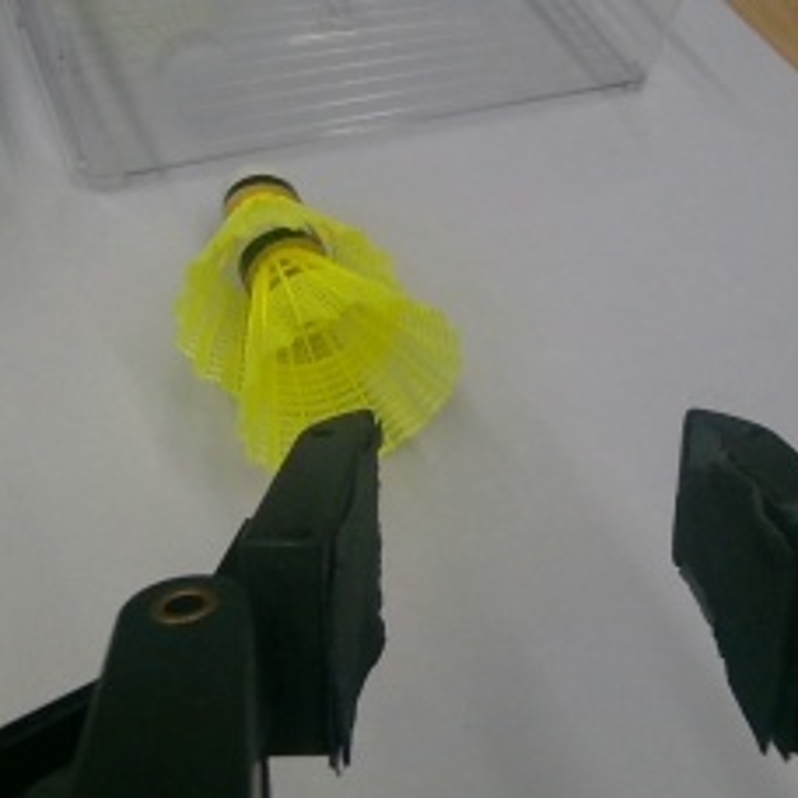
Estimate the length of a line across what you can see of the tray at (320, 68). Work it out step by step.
Real size ≈ 22.2 cm
Edge pixels: (50, 94), (586, 94)
Apparent size = 586 − 50 = 536 px
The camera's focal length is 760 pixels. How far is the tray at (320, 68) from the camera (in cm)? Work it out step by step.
Depth = focal length × real size ÷ apparent size = 760 × 22.2 ÷ 536 = 31.5 cm
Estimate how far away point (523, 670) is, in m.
0.211
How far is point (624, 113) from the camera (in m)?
0.344
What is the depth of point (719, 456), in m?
0.088
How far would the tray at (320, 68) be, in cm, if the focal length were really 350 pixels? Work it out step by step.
Depth = focal length × real size ÷ apparent size = 350 × 22.2 ÷ 536 = 14.5 cm
